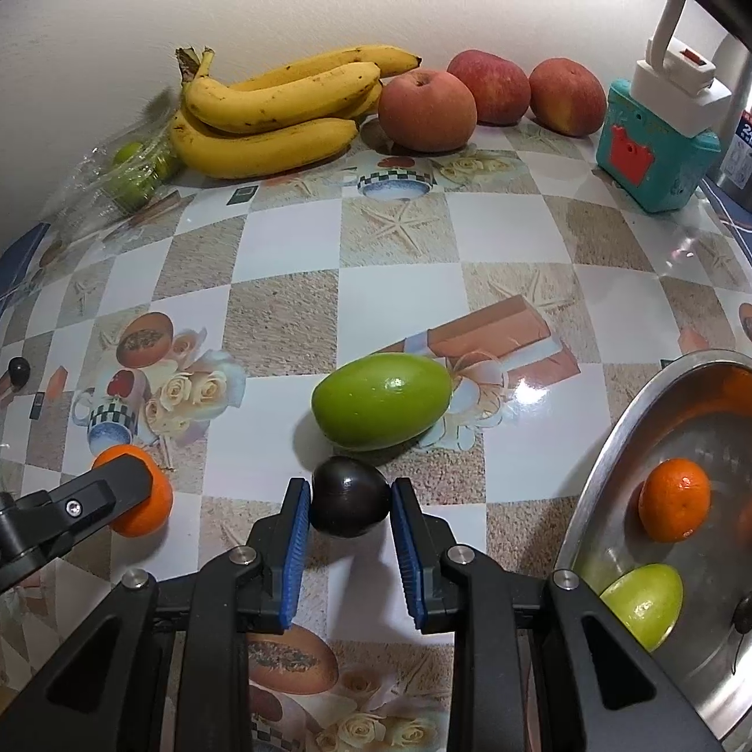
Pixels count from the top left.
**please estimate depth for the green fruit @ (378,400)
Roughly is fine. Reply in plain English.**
The green fruit @ (378,400) is at a depth of 13 centimeters.

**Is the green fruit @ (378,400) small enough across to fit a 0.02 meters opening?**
Nope

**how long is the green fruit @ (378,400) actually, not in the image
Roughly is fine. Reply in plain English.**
The estimated length of the green fruit @ (378,400) is 5 centimeters.

